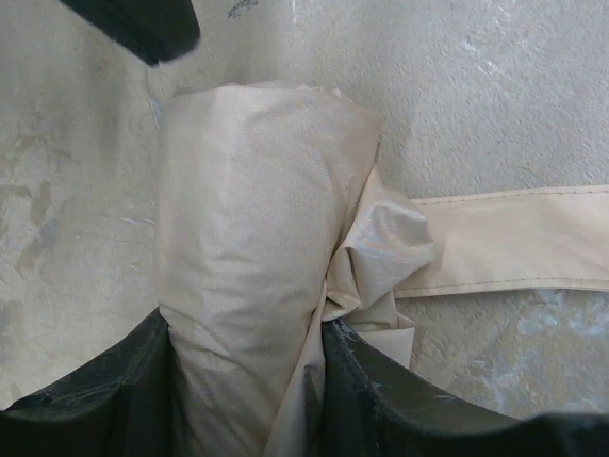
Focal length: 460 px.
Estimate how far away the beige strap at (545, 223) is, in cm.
12.2
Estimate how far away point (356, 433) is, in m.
0.088
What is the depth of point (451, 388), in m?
0.134
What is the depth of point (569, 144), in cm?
11.7
